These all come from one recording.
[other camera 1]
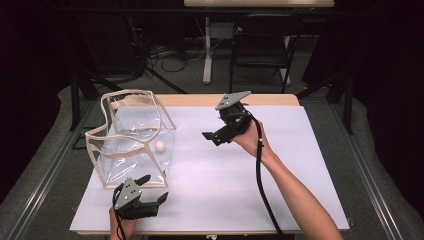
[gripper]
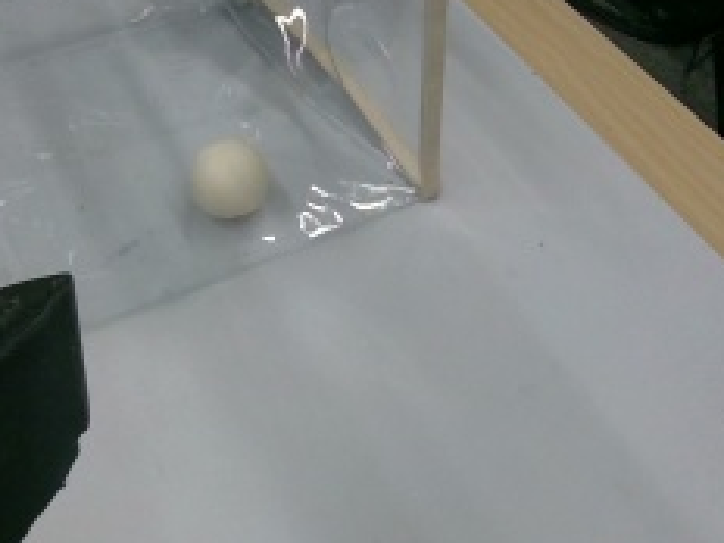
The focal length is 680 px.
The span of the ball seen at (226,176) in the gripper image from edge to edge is 41 millimeters.
